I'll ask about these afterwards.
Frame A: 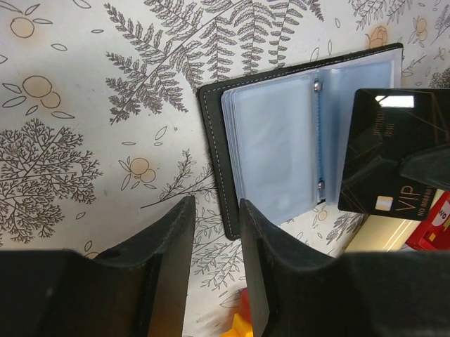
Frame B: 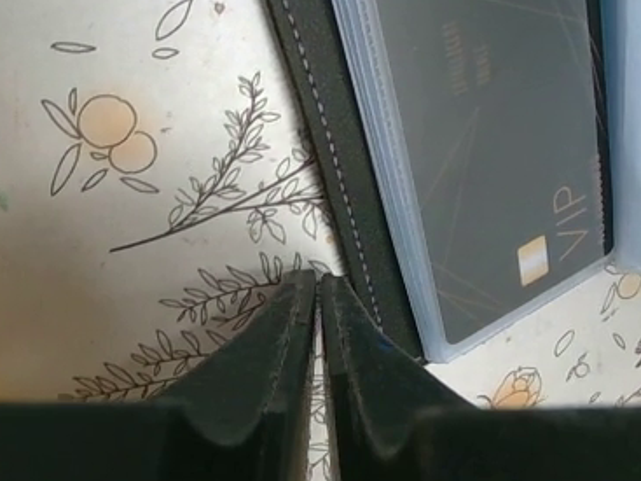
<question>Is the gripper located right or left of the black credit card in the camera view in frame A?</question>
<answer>left</answer>
